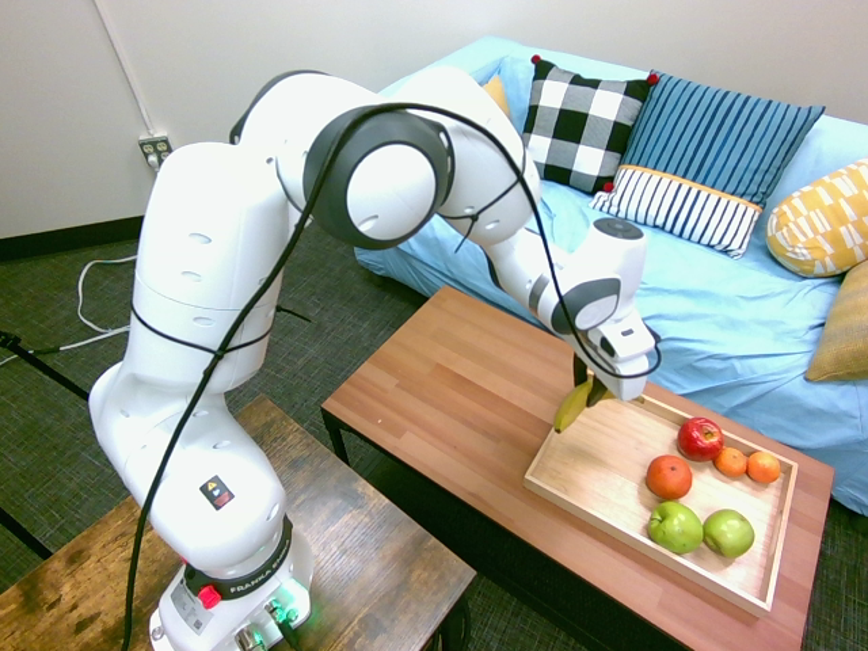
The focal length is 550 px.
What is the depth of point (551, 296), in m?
0.721
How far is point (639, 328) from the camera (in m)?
0.802
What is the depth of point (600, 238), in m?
0.727
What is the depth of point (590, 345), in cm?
87.6
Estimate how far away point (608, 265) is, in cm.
72.3
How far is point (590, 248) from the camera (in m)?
0.728
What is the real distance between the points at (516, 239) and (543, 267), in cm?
18.8
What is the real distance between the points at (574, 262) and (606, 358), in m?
0.196
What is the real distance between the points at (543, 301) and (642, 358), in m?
0.191
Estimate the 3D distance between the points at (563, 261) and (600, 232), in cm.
6.0
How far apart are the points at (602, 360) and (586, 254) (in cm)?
20.4
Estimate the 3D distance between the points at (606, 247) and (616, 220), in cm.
6.1
